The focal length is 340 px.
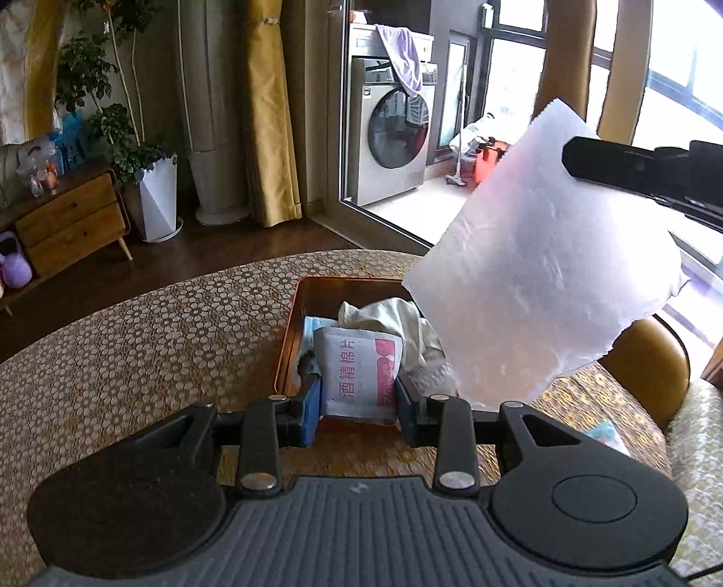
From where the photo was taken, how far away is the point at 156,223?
1.405 m

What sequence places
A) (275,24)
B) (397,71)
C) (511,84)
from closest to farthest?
(275,24), (397,71), (511,84)

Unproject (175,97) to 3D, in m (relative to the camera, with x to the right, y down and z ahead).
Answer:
(-0.859, -0.959, 1.218)

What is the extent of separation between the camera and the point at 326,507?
53mm

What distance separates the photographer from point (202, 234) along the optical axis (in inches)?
60.80

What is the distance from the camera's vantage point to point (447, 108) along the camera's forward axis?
2035 mm

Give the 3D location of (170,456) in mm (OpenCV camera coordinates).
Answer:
(-42, 35, 62)

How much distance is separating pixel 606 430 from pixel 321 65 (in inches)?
58.88

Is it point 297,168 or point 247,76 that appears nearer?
point 247,76

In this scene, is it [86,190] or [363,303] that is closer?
[363,303]

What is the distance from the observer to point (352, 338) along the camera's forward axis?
0.148m

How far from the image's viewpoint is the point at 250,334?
1.454 feet

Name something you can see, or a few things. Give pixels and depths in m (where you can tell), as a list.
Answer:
- small light-blue packet (606, 434): 0.300 m
- sheet (542, 279)
- crumpled white cloth (389, 315): 0.354 m
- round table (136, 343): 0.413 m
- red box (289, 333): 0.374 m

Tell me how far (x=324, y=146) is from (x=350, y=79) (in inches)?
13.40

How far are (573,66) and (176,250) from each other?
163.9 centimetres

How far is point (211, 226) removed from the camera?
159.3 cm

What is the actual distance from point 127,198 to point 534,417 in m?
1.691

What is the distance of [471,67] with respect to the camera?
1935 mm
